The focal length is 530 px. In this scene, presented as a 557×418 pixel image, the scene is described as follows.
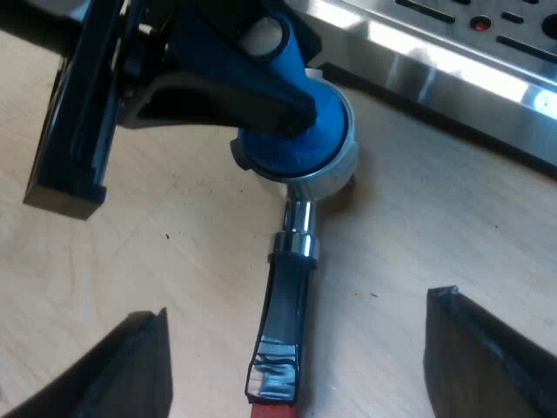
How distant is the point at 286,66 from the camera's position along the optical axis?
0.20 meters

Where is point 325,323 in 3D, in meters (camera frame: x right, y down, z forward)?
(0.021, 0.055, 0.281)

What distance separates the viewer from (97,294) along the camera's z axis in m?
0.32

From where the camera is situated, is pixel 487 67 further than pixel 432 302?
Yes

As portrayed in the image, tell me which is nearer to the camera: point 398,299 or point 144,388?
point 144,388

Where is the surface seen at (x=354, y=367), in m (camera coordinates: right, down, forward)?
(0.034, 0.075, 0.268)

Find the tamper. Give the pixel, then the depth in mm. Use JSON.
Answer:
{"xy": [300, 139], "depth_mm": 240}

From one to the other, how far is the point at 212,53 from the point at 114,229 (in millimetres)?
187

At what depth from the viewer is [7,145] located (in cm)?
38.5

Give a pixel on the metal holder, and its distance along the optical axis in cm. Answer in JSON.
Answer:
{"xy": [344, 170], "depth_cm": 25.5}

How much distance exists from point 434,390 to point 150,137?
29.3 cm

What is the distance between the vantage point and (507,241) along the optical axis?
282 mm

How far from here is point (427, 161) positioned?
1.027 feet

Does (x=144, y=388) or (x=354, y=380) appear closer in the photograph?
(x=144, y=388)

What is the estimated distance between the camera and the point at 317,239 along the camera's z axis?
0.887 feet

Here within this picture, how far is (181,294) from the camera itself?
0.30 metres

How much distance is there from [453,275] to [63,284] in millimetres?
226

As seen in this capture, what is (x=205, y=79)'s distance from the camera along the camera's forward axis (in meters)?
0.18

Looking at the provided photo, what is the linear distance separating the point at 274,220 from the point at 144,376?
21.8 cm
